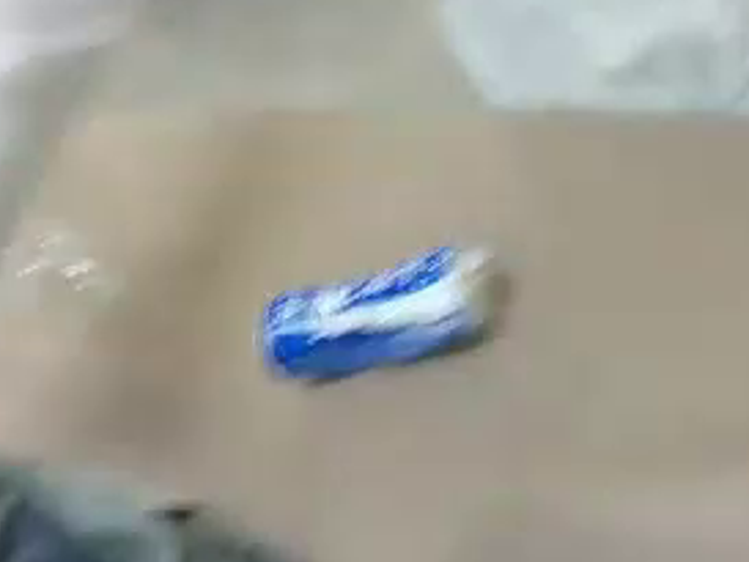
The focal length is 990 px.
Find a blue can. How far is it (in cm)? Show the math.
Location: (418, 308)
Opposite edges: (264, 351), (496, 285)
Apparent size = √((496 - 264)² + (351 - 285)²) = 241 px
True size ≈ 14.2 cm
Distance from the camera = focal length × true size / apparent size = 990 × 14.2 / 241 = 58.3 cm
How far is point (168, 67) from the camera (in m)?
2.434
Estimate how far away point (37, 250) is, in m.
0.800
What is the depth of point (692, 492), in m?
0.479
